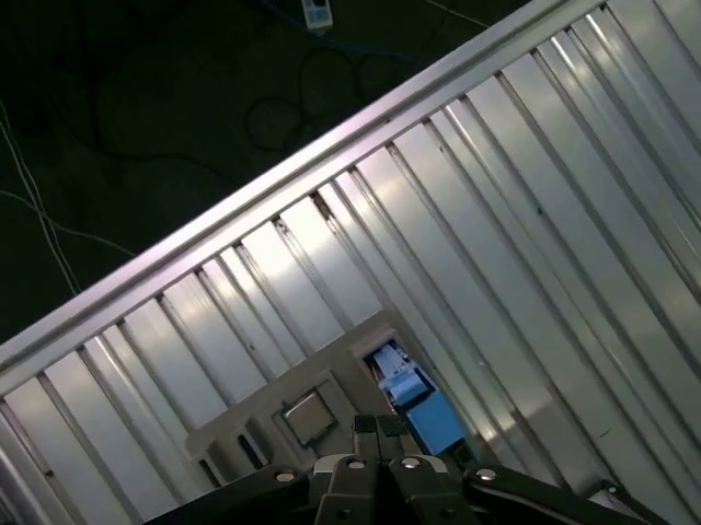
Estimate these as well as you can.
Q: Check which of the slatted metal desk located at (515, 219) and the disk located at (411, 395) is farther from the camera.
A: the slatted metal desk
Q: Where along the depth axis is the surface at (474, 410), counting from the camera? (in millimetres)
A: 379 millimetres
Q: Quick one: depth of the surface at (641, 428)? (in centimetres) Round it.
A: 38 centimetres
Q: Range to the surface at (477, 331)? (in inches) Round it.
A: 15 inches
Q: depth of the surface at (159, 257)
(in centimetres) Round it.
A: 37 centimetres
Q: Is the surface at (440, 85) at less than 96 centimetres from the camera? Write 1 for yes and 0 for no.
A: 1
